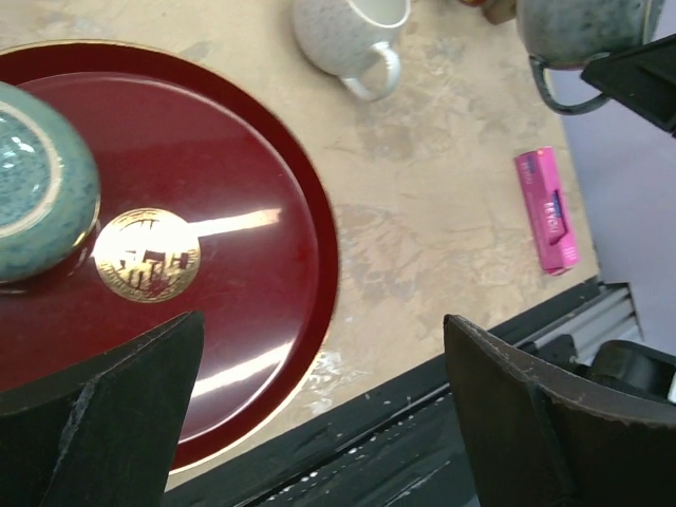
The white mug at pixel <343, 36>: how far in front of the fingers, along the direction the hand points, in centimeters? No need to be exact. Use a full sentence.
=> Projected onto the approach axis, the distance from the fingertips to the white mug at pixel <343, 36> comes to 29 centimeters.
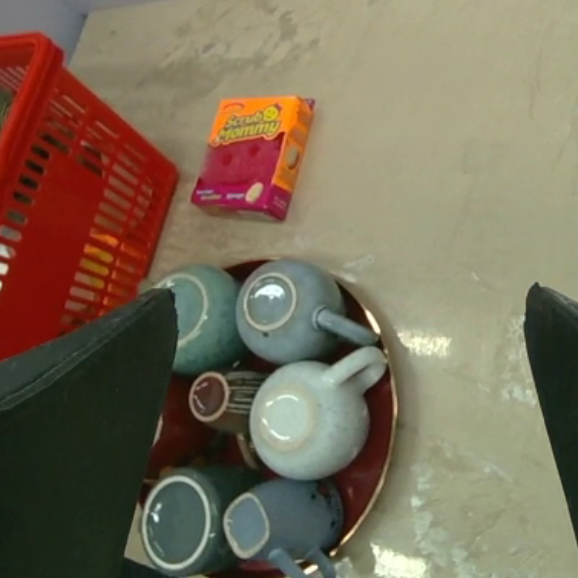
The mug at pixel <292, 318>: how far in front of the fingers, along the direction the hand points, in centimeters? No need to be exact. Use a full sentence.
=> Projected onto the approach axis, the distance from the fingertips to the mug at pixel <292, 318> comes to 19 centimeters.
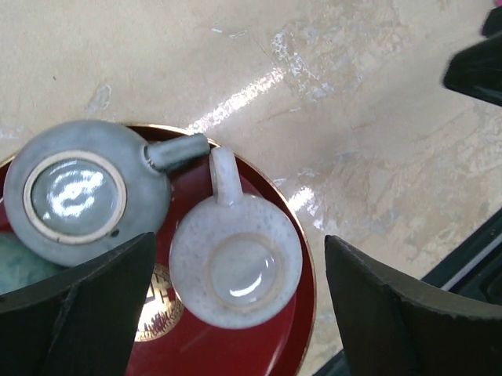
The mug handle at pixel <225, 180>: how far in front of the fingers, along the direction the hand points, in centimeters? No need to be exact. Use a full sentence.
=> Projected onto the approach axis, the distance from the fingertips to the mug handle at pixel <225, 180> comes to 6 centimeters.
